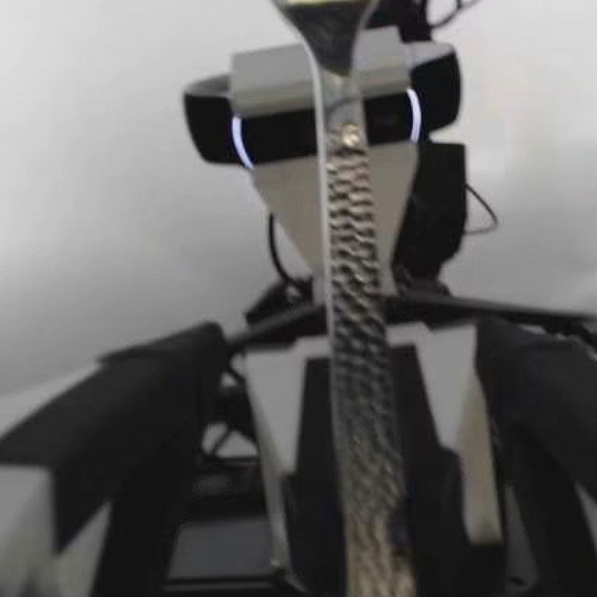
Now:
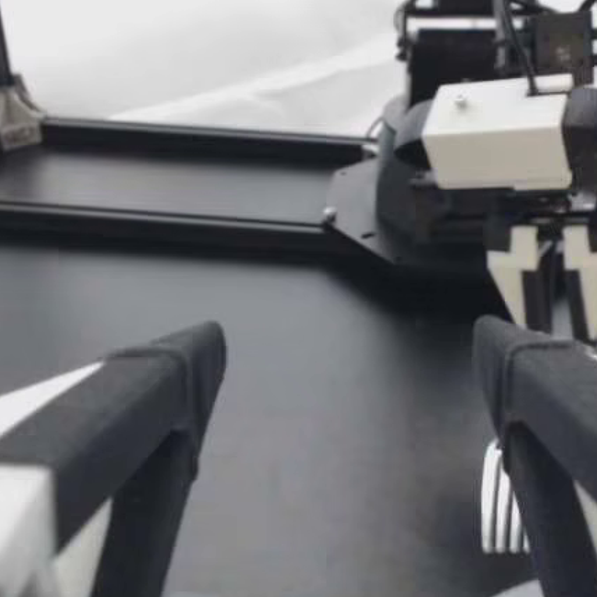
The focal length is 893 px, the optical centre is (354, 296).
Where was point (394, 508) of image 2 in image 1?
out of view
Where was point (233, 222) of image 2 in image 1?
[174, 587]
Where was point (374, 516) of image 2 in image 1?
out of view
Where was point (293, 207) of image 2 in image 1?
[242, 551]
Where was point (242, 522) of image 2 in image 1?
out of view
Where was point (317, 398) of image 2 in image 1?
out of view
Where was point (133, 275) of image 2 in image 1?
out of view
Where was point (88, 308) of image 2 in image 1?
out of view
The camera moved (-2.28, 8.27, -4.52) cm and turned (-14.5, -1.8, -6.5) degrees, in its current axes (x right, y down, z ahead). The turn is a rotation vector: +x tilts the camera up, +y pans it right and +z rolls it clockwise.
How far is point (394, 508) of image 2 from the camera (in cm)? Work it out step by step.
Same point in image 1: out of view, so can't triangulate
Depth by eye: about 45.6 cm
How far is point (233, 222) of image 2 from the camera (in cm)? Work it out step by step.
Same point in image 1: (174, 587)
Lens distortion: small
Corrected for the turn = (174, 587) rotated by (14.5, 1.8, 6.5) degrees = (193, 332)
Shift in y = 332 - 222 = 110 px
Pixels from centre = 332 - 296 = 36 px
Depth = (focal length * move down - pixels from centre * move ahead) / shift = (893 * 8.27 - 36 * (-4.52)) / 110 = (7385.11 - (-162.72)) / 110 = 7547.83 / 110 = 68.6 cm
